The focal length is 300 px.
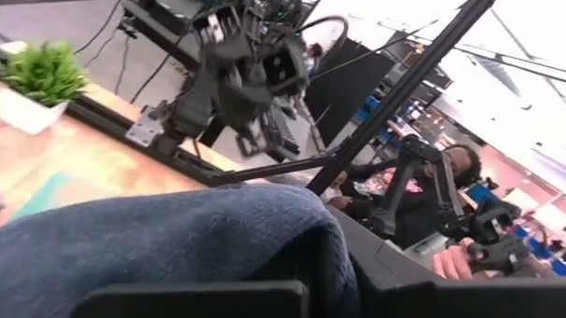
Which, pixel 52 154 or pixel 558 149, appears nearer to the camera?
pixel 52 154

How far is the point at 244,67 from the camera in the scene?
0.350 metres

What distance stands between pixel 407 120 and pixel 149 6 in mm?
4715

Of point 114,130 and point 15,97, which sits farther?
point 114,130

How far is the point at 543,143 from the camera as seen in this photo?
432.6 centimetres

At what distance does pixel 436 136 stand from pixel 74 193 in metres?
5.199

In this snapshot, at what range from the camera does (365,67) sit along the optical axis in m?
4.574

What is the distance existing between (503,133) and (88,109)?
5451 millimetres

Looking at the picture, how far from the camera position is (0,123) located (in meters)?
0.504

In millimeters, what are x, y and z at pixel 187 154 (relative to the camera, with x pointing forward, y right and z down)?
(758, -238, -11)

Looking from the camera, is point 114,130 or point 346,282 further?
point 114,130

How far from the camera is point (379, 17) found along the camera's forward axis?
482.7 cm

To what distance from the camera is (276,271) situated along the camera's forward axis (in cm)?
6.3

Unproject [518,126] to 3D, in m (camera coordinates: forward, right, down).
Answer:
(4.472, 3.561, -0.493)

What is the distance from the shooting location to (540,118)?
436.0 centimetres

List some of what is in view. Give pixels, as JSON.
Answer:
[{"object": "person", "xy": [462, 161]}, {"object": "blue cloth", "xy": [172, 248]}]

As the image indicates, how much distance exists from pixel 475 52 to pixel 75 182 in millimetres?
5370

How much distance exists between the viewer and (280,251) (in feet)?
0.227
